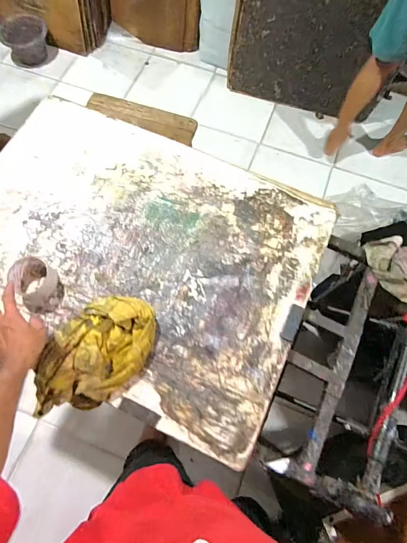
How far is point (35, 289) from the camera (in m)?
0.681
